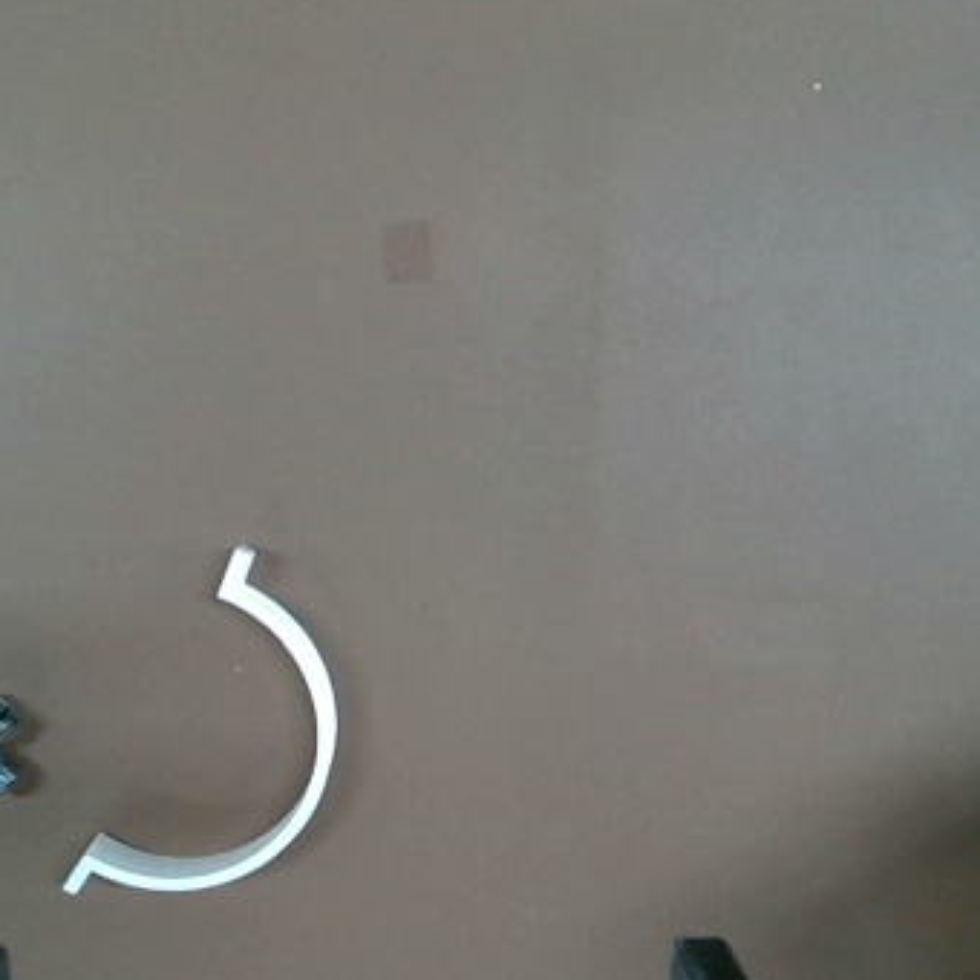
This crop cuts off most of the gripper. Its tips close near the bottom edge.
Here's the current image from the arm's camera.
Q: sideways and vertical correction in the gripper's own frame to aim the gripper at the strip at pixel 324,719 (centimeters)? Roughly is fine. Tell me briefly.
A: Move 4 cm to the left and 6 cm down.
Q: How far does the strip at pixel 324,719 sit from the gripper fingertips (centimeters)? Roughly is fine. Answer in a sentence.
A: From the fingertips, the distance to the strip at pixel 324,719 comes to 39 cm.
